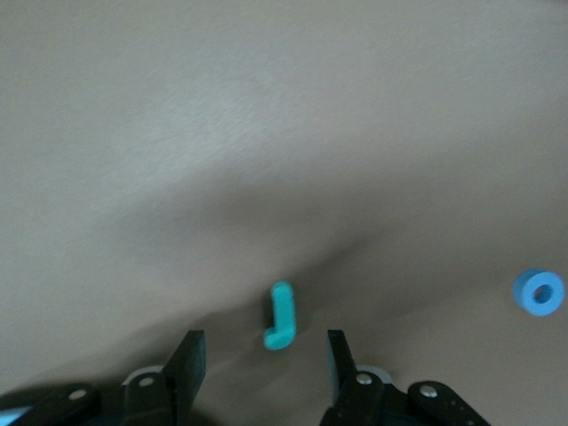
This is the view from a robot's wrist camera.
Which is farther out, pixel (156, 109) or pixel (531, 192)? Answer in a sentence.
Answer:
Pixel (531, 192) is the more distant one.
Distance of pixel (311, 343) from the lens? Tell me briefly.
Answer:
About 18.5 cm.
What is the depth value of pixel (230, 358)? Tell me briefly.
Answer:
Around 18.1 cm.
distance from pixel (311, 343) to pixel (531, 192)? Tell me briefly.
Answer:
Looks like 14.6 cm.
